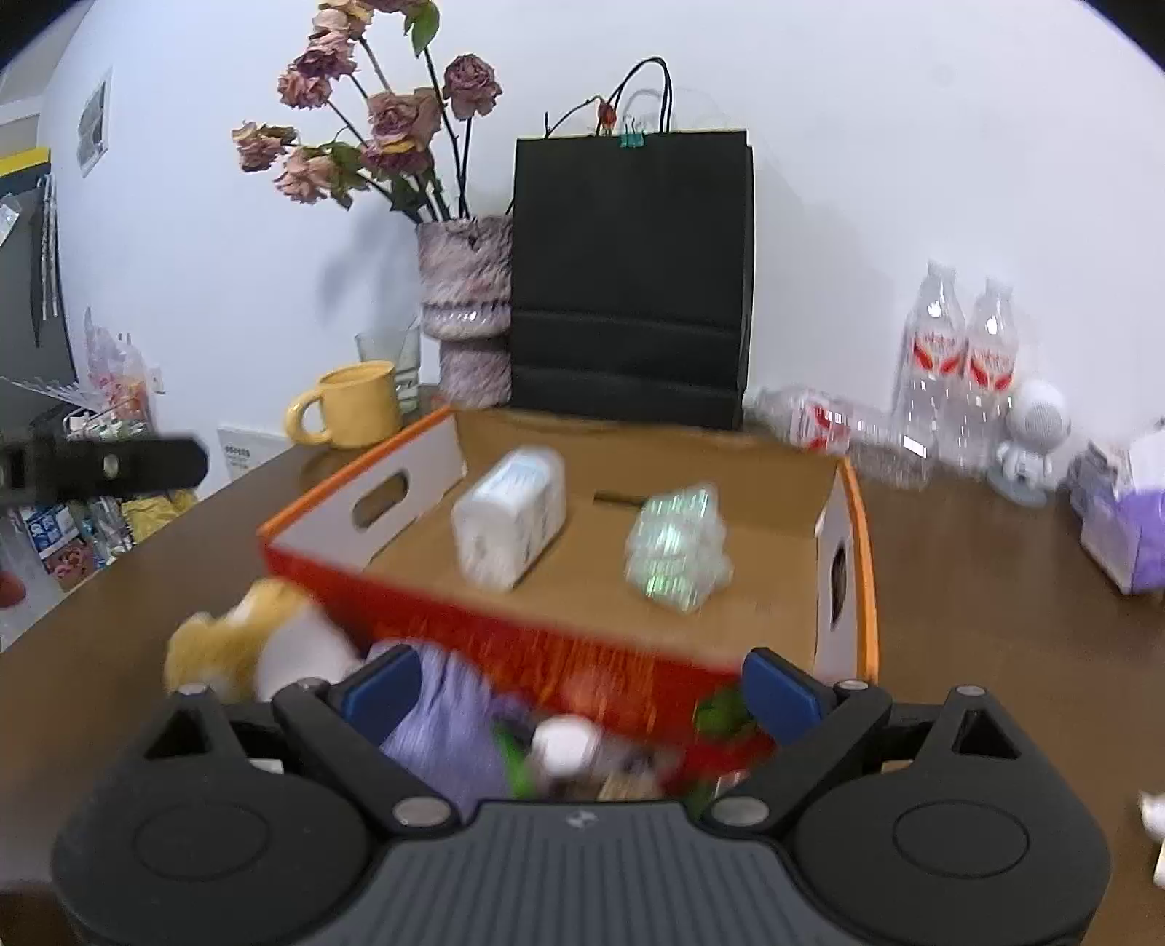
Filling the blank in 'the yellow-and-white plush toy @ 248,645 is to the ___ of the white tissue pack @ 510,525', which word makes it false, left or right? Format: JSON Answer: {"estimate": "right"}
With pixel x growing to the right, is the x of the yellow-and-white plush toy @ 248,645 minus the x of the white tissue pack @ 510,525 positive or negative? Format: JSON Answer: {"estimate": "negative"}
